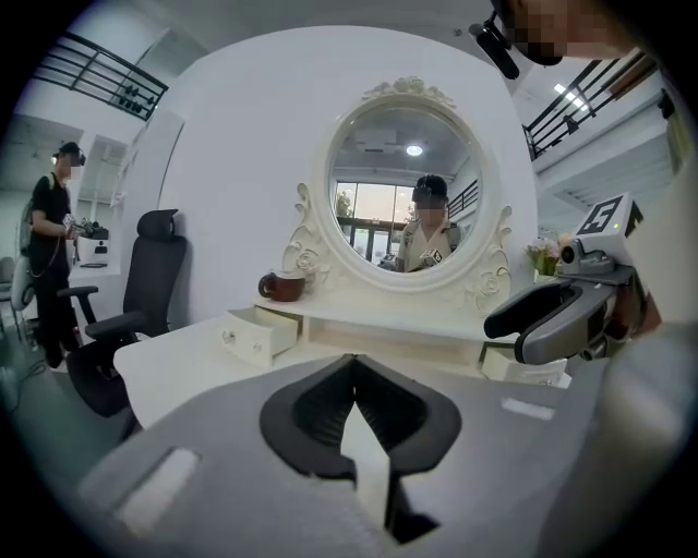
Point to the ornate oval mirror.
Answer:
(408, 184)

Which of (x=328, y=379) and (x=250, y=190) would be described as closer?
(x=328, y=379)

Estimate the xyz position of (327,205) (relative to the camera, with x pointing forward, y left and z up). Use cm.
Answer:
(43.8, 6.6, 19.3)

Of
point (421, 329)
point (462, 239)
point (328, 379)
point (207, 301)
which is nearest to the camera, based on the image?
point (328, 379)

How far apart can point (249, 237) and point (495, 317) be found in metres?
0.652

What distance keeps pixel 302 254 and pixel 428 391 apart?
434 millimetres

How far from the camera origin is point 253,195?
497 mm

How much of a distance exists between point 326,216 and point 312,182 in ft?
0.370

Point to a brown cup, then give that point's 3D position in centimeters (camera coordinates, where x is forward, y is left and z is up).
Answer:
[281, 286], at (34.9, 15.4, -2.7)

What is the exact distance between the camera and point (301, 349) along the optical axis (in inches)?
13.28

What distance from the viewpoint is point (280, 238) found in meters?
0.479

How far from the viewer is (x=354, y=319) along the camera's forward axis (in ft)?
1.083

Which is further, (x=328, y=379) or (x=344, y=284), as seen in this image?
(x=344, y=284)

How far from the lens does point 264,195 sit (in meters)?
0.486

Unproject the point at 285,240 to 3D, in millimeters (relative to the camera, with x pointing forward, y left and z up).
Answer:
(475, 201, 103)

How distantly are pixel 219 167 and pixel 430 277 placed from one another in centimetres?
93.4

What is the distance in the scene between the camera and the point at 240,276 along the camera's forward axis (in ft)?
1.742

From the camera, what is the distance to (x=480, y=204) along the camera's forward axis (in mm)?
370

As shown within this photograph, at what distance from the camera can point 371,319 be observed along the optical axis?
1.099 ft
